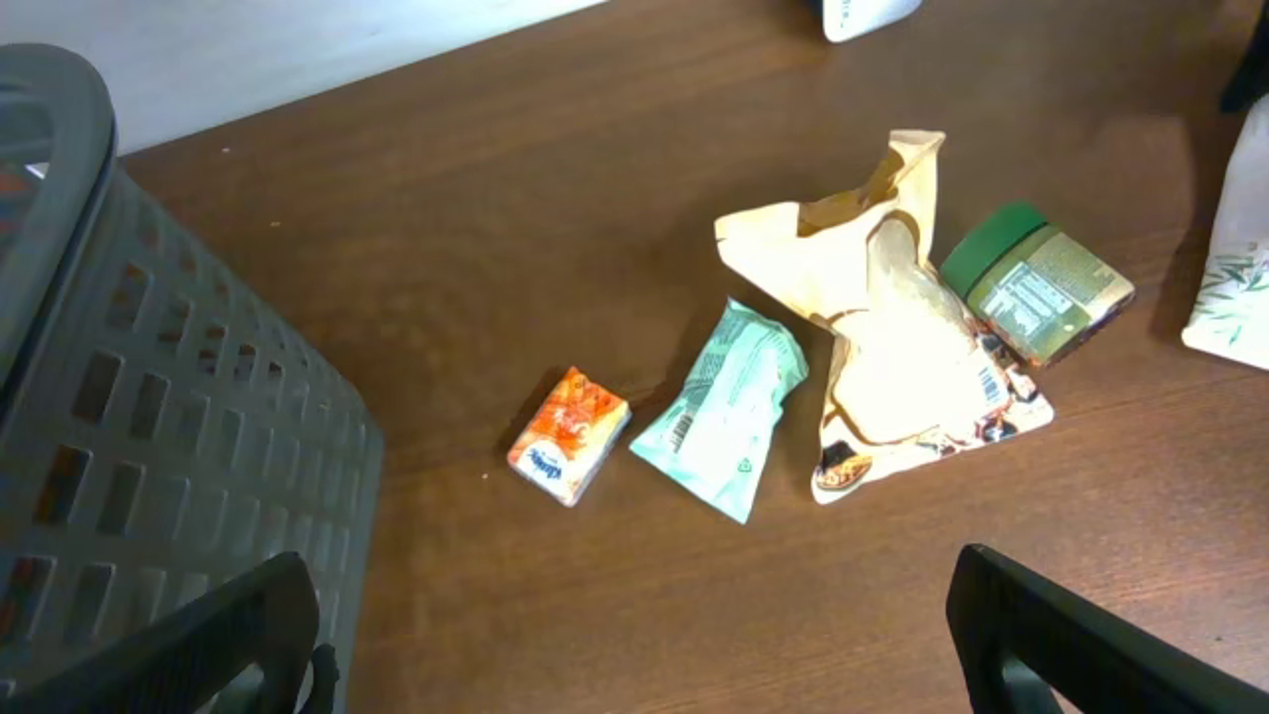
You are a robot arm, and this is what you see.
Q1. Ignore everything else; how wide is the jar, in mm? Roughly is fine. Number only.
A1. 86

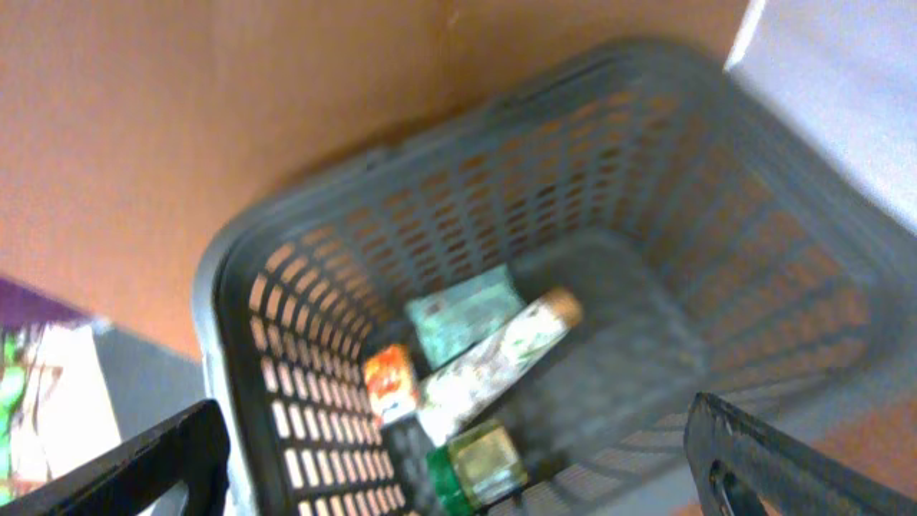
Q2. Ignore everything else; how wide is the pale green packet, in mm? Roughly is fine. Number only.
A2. 68

